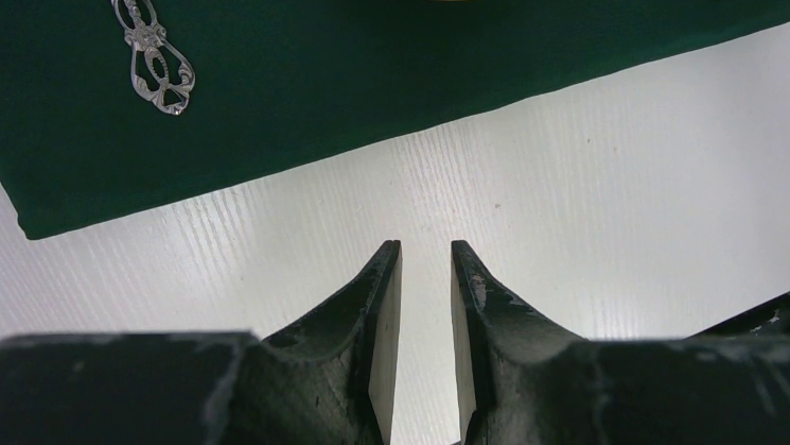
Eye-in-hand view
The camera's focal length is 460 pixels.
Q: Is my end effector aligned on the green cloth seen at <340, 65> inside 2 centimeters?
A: Nope
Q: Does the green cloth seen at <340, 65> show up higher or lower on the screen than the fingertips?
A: Higher
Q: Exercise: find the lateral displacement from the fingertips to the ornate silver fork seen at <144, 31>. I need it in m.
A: 0.121 meters to the left
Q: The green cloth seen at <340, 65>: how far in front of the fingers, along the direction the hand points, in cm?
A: 10.8 centimeters
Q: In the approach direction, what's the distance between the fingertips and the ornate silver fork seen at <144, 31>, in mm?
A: 98 millimeters
